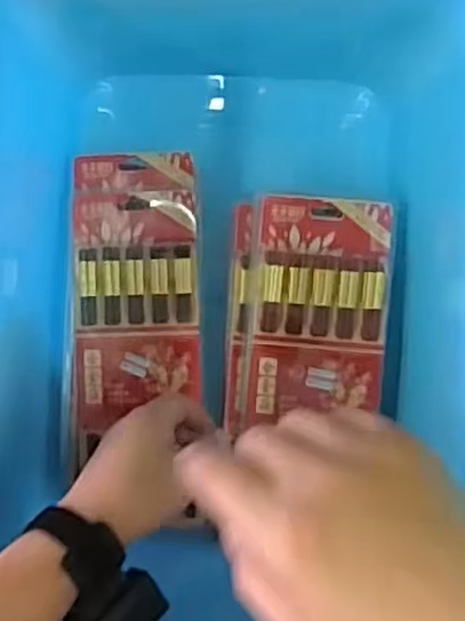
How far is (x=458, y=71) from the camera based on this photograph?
575 mm

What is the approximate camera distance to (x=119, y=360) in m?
0.668

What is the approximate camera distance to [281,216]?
65.2 centimetres

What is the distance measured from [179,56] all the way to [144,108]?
0.065 metres

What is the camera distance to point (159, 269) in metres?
0.667

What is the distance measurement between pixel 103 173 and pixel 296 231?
18.3cm

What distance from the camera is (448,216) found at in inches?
23.72

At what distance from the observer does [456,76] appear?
579 mm

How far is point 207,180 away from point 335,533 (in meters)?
0.492

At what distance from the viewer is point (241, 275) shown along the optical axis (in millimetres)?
683

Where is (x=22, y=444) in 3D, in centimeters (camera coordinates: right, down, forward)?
(-17.2, 10.9, 61.7)

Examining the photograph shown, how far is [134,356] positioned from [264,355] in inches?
4.47

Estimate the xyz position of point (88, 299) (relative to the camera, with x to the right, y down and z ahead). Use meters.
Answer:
(-0.127, -0.011, 0.661)

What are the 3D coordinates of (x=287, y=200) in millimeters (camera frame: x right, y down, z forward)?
(45, -94, 651)

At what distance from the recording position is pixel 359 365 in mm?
662

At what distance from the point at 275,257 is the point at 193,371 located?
12.2cm

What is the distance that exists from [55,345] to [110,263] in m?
0.106

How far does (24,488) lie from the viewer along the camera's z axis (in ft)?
2.041
